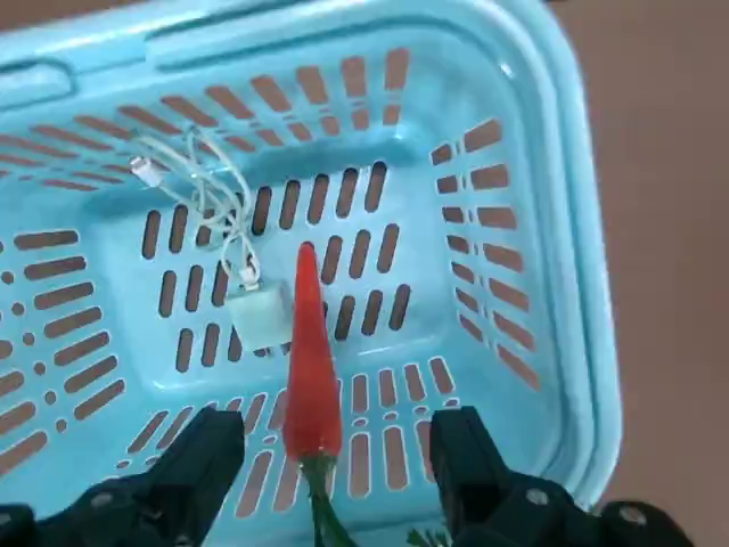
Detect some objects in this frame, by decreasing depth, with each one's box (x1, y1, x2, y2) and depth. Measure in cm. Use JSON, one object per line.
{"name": "white charger with cable", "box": [130, 128, 293, 350], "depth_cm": 32.0}
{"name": "blue plastic basket", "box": [0, 0, 621, 546], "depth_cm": 29.6}
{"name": "red chili pepper", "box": [282, 243, 357, 547], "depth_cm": 23.7}

